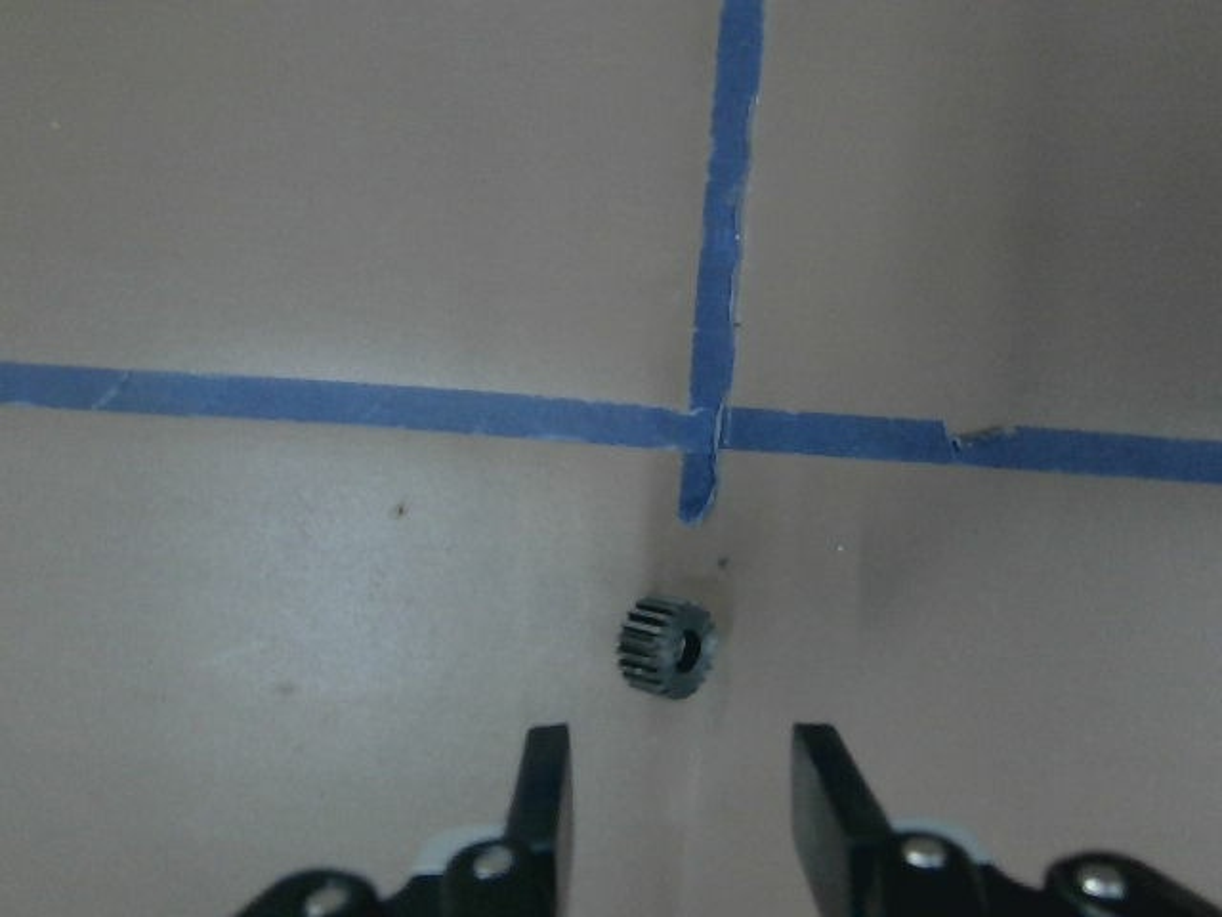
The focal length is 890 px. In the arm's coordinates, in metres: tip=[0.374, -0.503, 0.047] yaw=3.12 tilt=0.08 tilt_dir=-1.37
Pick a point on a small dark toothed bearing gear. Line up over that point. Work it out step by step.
Small dark toothed bearing gear: at (669, 639)
Going straight down, the gripper lands at: (670, 702)
Offset right in the image ≈ 0.000 m
Offset up in the image ≈ 0.015 m
Image right, in the arm's axes = (cos(yaw), sin(yaw)) = (cos(3.12), sin(3.12)) = (-1.000, 0.022)
Image up, in the arm's axes = (-sin(yaw), cos(yaw)) = (-0.022, -1.000)
Move = offset right × image right + offset up × image up = 0.000 × (-1.000, 0.022) + 0.015 × (-0.022, -1.000) = (0.000, -0.015) m
Target = tip + move = (0.374, -0.503) + (0.000, -0.015) = (0.374, -0.518) m
Length of the move = √(0.000² + (-0.015)²) = 0.015 m
Lined up already (within 0.02 m)? 0.015 < 0.02, so yes
